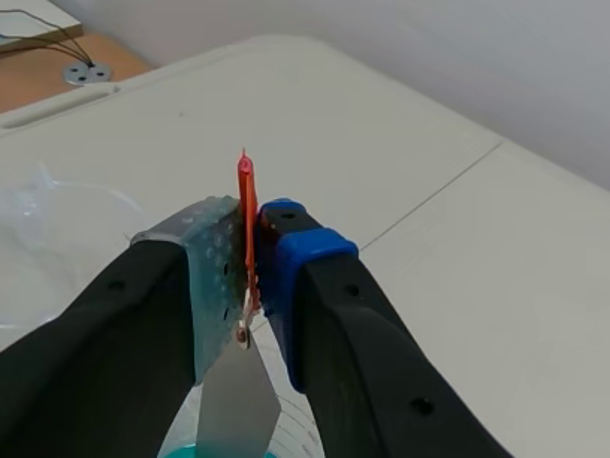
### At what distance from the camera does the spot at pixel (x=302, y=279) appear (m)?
The range from the camera to the spot at pixel (x=302, y=279) is 0.100 m.

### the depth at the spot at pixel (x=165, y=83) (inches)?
The distance between the lens and the spot at pixel (x=165, y=83) is 20.7 in.

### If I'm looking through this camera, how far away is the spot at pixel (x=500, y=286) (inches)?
The spot at pixel (x=500, y=286) appears at a camera distance of 16.0 in.

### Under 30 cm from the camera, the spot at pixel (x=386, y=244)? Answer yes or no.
no

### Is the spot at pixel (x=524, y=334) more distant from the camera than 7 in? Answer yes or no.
yes

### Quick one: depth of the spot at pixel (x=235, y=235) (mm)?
The camera is separated from the spot at pixel (x=235, y=235) by 124 mm.

